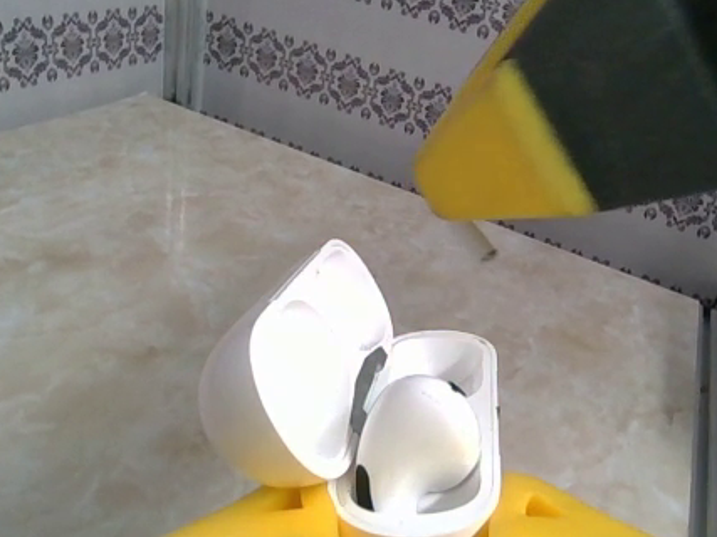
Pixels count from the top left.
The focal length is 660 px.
[request] If I put my fingers on the left side of the white earbud at column 418, row 445, from the camera's view, are they between the white earbud at column 418, row 445 and the lid at column 277, row 378?
1) yes
2) no
[reply] 1
[request] A crop window is centered on the lid at column 277, row 378. To re-center it on the white earbud at column 418, row 445, which way should it slide, right or left?
1) right
2) left
[reply] 1
